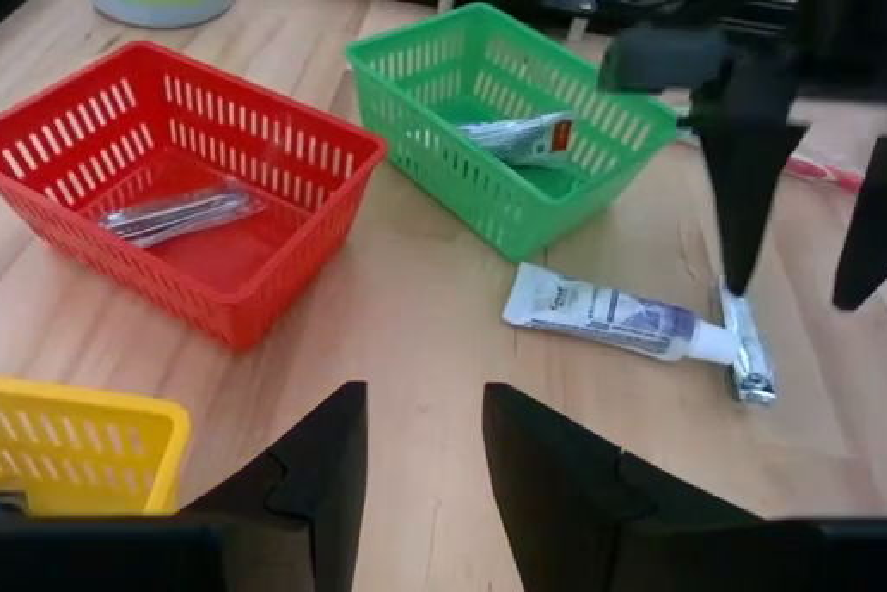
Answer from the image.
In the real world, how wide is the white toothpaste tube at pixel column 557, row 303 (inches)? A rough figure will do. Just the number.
1
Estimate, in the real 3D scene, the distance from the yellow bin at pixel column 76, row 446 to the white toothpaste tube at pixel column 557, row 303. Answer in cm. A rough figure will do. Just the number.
21
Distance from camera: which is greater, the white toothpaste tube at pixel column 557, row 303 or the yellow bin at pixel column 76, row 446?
white toothpaste tube
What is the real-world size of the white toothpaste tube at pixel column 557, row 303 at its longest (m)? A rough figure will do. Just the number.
0.10
